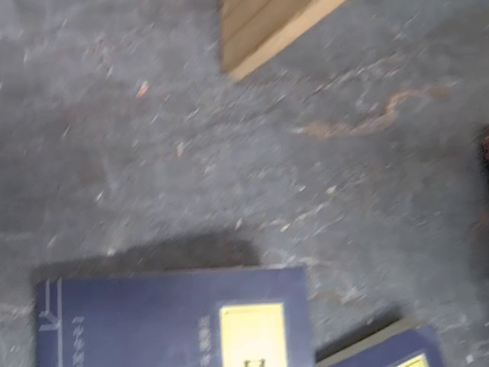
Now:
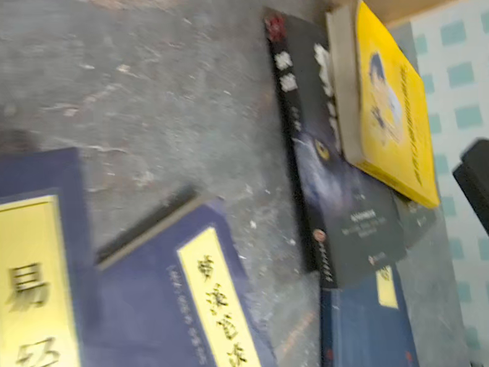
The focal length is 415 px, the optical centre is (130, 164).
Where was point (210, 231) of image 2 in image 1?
[420, 358]
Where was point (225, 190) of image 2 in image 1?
[435, 316]
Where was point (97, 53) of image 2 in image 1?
[308, 177]
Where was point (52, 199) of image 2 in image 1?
[280, 307]
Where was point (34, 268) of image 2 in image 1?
[261, 363]
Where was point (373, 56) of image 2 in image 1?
out of view
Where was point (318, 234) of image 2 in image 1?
out of view
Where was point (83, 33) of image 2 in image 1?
[298, 160]
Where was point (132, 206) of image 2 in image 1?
[337, 318]
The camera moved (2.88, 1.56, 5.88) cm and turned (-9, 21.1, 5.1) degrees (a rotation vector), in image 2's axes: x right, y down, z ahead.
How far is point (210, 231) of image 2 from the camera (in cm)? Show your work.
In image 1: (420, 358)
Lens distortion: small, but non-square pixels can throw off triangulation
Depth ≈ 24.8 cm
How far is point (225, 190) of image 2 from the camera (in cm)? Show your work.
In image 1: (435, 316)
Lens distortion: small, but non-square pixels can throw off triangulation
Depth ≈ 28.8 cm
